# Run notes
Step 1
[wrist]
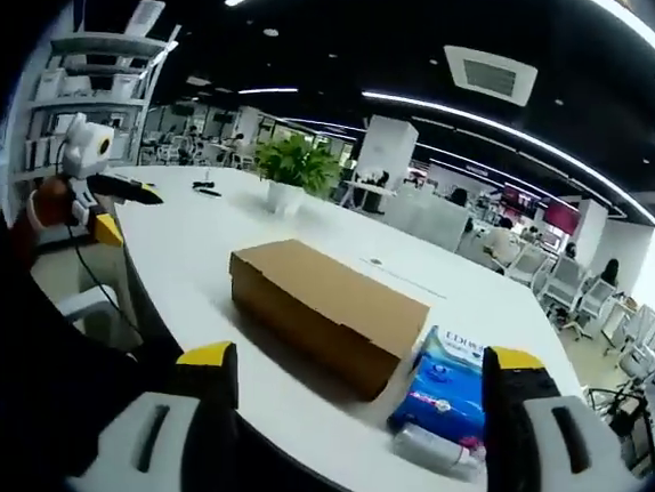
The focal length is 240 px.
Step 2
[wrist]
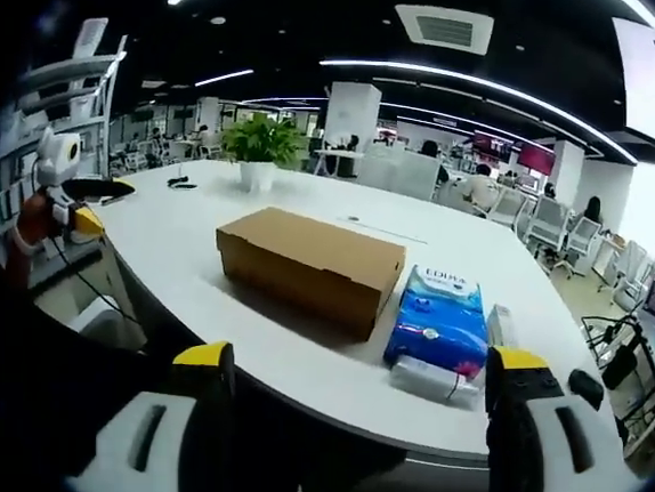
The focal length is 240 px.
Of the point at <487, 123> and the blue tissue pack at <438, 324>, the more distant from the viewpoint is the point at <487, 123>.
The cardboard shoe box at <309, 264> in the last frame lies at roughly 31.9 cm from the camera.
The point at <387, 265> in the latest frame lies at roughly 33.6 cm from the camera.
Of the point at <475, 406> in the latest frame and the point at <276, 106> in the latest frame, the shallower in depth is the point at <475, 406> in the latest frame.
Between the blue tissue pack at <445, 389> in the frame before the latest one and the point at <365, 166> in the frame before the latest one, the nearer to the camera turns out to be the blue tissue pack at <445, 389> in the frame before the latest one.
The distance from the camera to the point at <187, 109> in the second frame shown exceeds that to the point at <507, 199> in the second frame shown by 292.4 cm.
